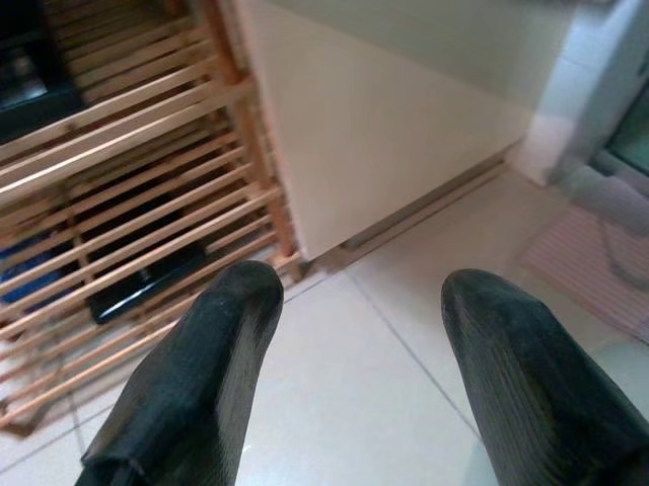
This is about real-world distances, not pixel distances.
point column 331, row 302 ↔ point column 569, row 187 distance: 584 mm
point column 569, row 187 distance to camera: 894 mm
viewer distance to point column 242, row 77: 471 mm
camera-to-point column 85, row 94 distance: 492 mm
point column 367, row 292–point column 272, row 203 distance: 272 mm
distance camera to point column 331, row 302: 818 mm
